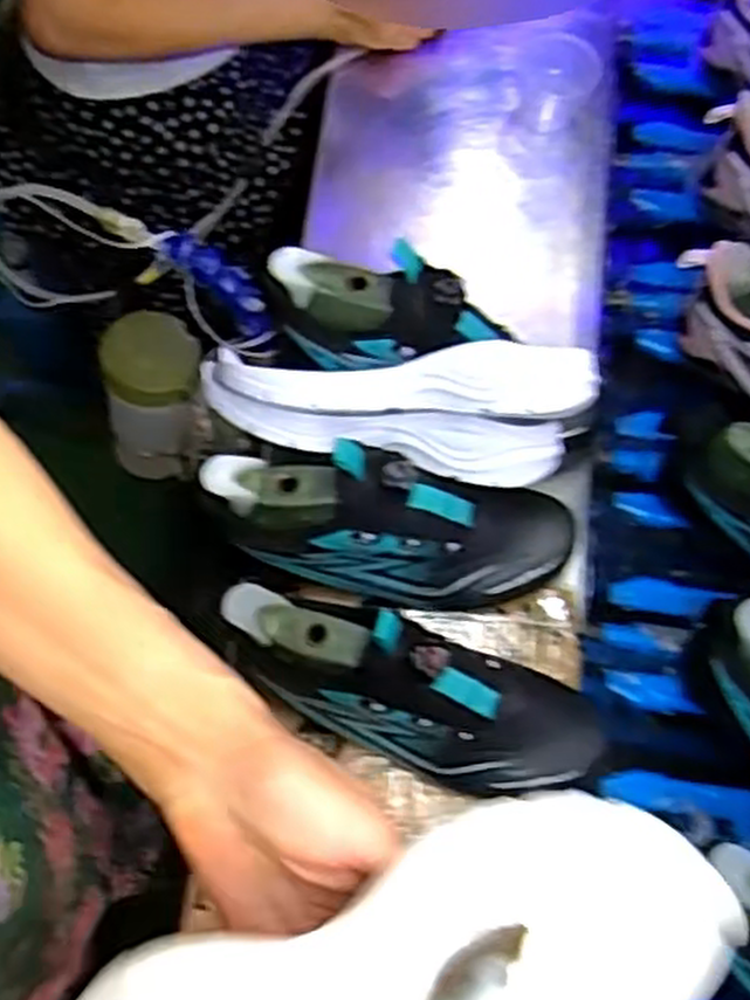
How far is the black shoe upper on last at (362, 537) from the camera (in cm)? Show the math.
Endpoints: (196, 472), (560, 573)
Actual size ~ 23.6 cm
Apparent size = sqrt((560 - 196)**2 + (573 - 472)**2) = 378 px
Focal length ~ 930 px
Distance from the camera = focal length * actual size / apparent size = 930 * 23.6 / 378 = 58.1 cm
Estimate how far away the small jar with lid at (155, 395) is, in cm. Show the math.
Endpoints: (151, 311), (142, 478)
Actual size ~ 13.2 cm
Apparent size = sqrt((151 - 142)**2 + (478 - 311)**2) = 167 px
Distance from the camera = focal length * actual size / apparent size = 930 * 13.2 / 167 = 73.5 cm
